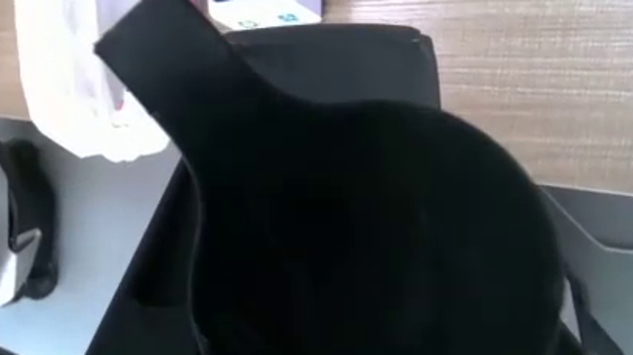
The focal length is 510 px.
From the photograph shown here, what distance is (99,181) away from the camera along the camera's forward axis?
5.271ft

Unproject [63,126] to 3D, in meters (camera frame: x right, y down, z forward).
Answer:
(-0.288, -0.058, 0.548)

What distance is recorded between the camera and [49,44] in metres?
0.550

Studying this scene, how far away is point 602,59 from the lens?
1.187ft

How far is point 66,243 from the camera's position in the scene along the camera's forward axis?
1.646 metres

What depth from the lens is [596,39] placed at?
1.192ft

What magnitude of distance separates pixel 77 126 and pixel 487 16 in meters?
0.439

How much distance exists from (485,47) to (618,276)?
2.605ft

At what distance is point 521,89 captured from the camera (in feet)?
1.269

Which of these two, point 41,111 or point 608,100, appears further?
point 41,111

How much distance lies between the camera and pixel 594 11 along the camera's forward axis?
14.32 inches

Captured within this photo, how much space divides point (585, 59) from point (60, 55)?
52.1 cm

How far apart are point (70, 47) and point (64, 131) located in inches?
4.29

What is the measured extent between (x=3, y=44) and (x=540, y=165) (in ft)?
2.605

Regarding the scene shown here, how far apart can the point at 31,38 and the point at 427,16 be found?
0.423m

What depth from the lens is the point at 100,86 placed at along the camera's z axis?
605mm

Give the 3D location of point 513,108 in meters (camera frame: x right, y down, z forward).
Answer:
(0.141, -0.050, 0.389)

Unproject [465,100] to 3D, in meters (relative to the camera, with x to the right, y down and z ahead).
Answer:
(0.112, -0.059, 0.407)

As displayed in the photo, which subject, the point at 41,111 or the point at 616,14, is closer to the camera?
the point at 616,14

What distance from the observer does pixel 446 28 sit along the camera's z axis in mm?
413
